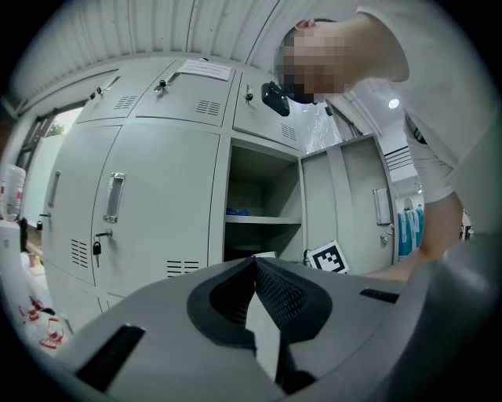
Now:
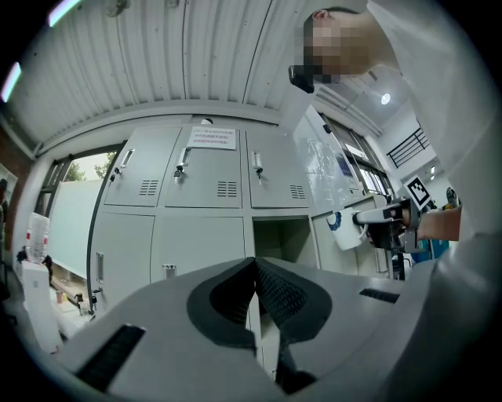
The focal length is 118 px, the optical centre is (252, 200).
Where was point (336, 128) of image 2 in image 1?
[338, 117]
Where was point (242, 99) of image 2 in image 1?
[246, 60]
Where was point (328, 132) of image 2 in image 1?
[329, 114]
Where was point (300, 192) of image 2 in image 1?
[291, 133]
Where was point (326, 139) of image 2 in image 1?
[326, 118]
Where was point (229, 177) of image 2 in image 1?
[213, 99]
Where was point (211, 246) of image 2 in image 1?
[174, 158]
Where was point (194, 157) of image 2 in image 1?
[180, 79]
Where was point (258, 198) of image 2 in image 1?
[242, 122]
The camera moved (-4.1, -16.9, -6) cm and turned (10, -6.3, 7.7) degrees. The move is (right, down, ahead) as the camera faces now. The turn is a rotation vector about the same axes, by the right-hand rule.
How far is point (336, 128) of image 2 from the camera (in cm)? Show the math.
In image 1: (338, 117)
Lens distortion: too large to triangulate
Depth by eye ≈ 303.0 cm
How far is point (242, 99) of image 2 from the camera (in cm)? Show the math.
In image 1: (246, 60)
Lens distortion: too large to triangulate
Depth by eye ≈ 122.6 cm
